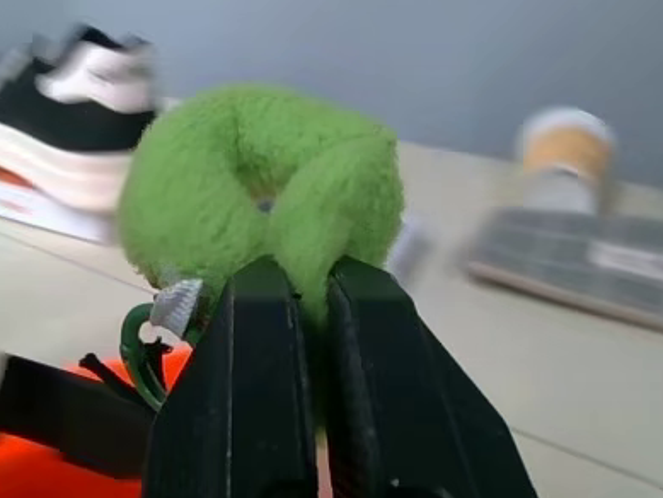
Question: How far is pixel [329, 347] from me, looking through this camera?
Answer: 8.6cm

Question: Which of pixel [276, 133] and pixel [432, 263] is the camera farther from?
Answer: pixel [432, 263]

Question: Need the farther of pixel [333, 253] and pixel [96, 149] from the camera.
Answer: pixel [96, 149]

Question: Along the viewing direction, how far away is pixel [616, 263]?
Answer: 44.6cm

